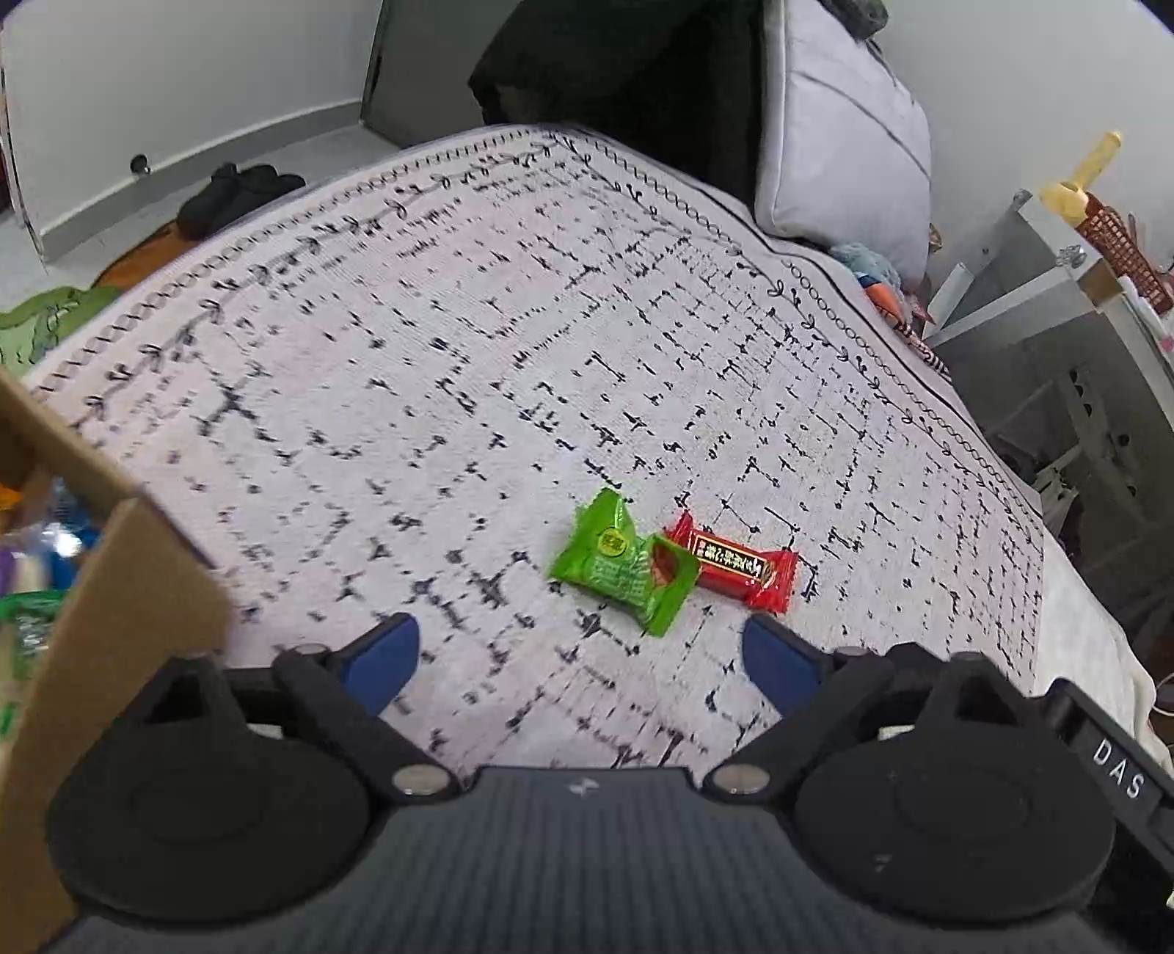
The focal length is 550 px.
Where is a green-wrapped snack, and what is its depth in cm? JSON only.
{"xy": [624, 562], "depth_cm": 21.9}
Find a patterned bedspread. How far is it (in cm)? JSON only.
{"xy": [441, 353], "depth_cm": 26.7}
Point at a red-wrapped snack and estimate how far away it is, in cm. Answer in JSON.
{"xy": [734, 562], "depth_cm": 25.0}
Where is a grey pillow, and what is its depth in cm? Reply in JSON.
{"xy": [837, 125], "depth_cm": 39.1}
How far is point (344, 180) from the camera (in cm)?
30.8
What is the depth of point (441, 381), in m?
0.259
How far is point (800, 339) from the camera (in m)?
0.385
